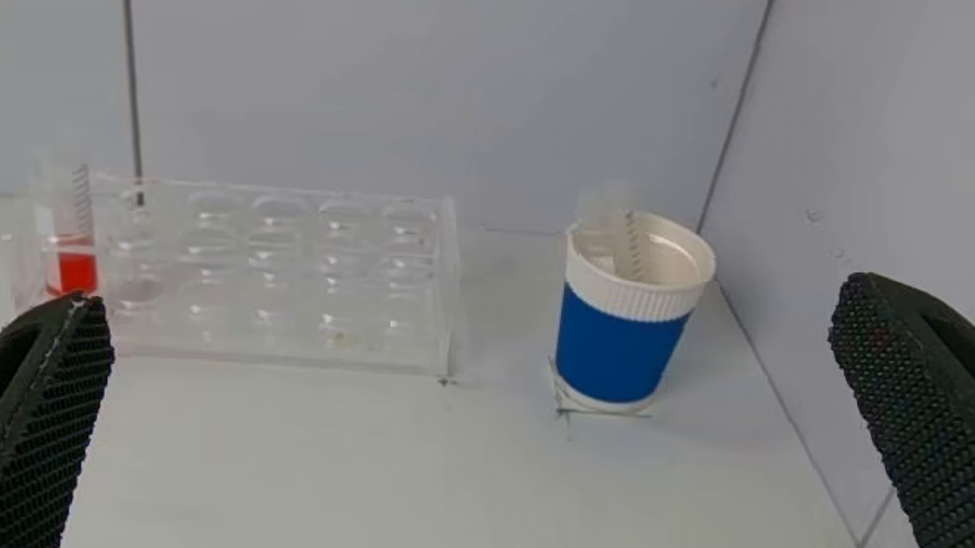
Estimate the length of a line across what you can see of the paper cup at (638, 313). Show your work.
Real span ≈ 6.4 cm
Edge pixels: (562, 307), (688, 317)
Apparent span = √((688 - 562)² + (317 - 307)²) = 126 px
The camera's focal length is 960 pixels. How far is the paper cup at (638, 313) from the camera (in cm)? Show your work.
Distance = focal length · real span / apparent span = 960 · 6.4 / 126 = 48.8 cm
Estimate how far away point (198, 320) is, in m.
0.53
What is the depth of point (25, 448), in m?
0.10
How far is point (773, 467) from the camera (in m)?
0.50
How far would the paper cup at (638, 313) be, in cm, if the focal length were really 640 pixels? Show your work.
Distance = focal length · real span / apparent span = 640 · 6.4 / 126 = 32.5 cm
